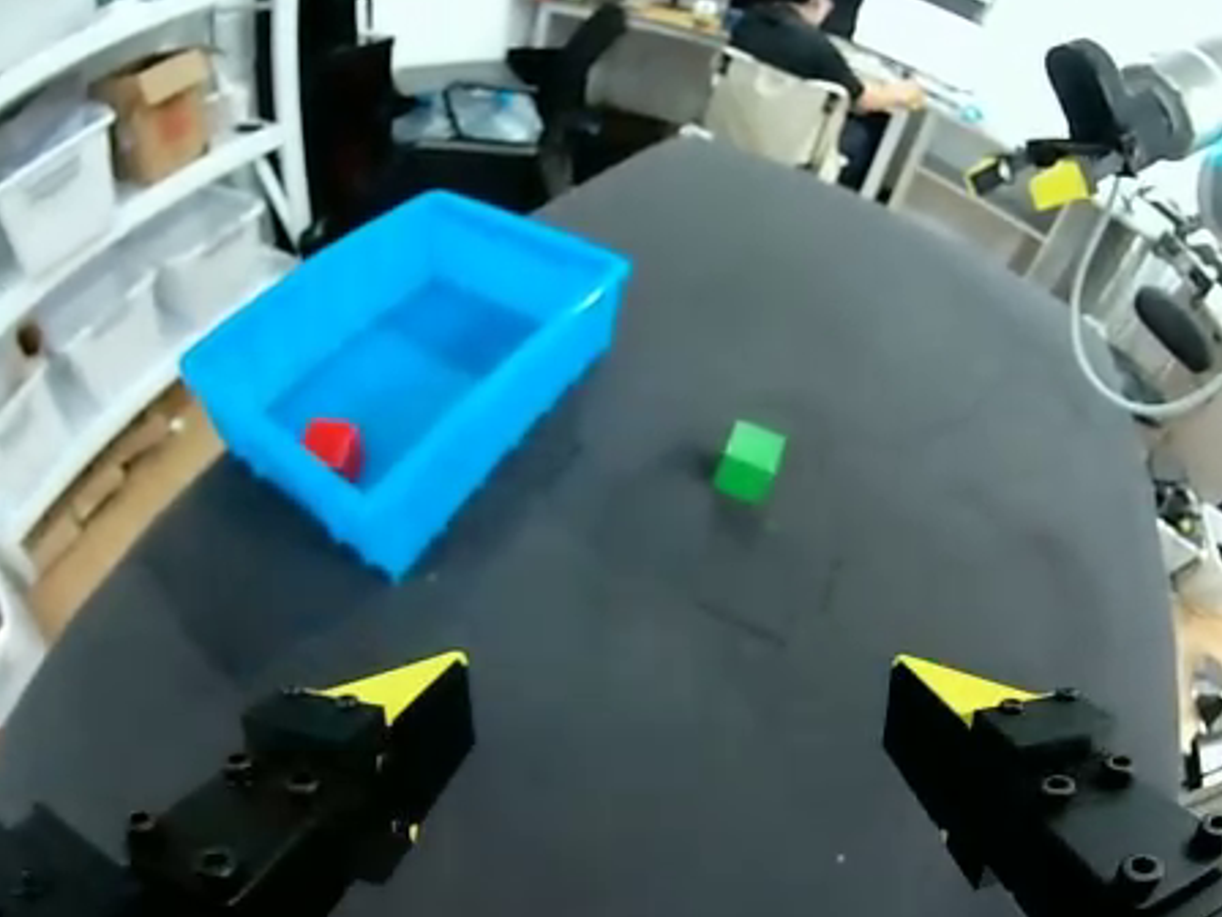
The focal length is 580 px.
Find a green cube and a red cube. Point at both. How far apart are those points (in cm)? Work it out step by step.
Green cube: at (748, 468), depth: about 31.8 cm
Red cube: at (336, 440), depth: about 25.6 cm
Gap in the image plane: about 21.3 cm
Depth gap = 31.8 - 25.6 = 6.2 cm
Straight-line distance = sqrt(gap in the image plane^2 + depth gap^2) = sqrt(21.3^2 + 6.2^2) = 22.2 cm
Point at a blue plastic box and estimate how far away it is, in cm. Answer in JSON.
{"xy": [432, 331], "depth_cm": 36.6}
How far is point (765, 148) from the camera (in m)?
1.665
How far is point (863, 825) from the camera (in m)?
0.220
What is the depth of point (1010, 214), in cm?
222.2
